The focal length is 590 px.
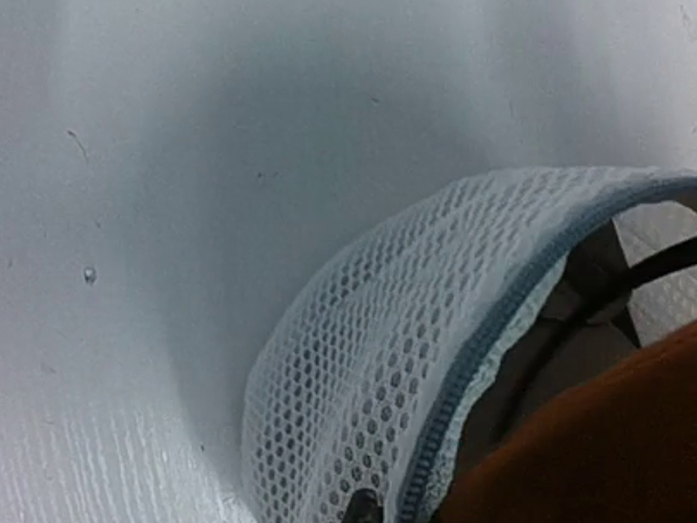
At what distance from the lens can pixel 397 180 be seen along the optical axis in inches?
7.92

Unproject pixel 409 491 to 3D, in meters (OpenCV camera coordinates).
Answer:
(0.008, 0.032, 0.079)

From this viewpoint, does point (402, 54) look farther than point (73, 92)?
Yes

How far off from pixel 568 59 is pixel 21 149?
8.26 inches

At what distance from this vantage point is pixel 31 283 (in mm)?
163

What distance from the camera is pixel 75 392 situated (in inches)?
6.64

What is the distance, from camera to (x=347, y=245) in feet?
0.642

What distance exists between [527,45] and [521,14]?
0.013 m

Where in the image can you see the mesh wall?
[380, 327]

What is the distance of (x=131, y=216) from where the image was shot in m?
0.172

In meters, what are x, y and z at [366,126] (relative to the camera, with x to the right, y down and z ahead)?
(0.006, -0.045, 0.196)

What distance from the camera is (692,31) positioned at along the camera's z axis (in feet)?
0.836

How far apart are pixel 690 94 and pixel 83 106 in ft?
0.894

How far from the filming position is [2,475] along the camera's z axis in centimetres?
16.1

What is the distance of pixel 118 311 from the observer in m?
0.172

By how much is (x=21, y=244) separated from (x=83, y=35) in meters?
0.067

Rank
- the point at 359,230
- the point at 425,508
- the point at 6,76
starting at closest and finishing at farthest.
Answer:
the point at 425,508, the point at 6,76, the point at 359,230

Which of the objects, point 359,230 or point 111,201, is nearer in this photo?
point 111,201
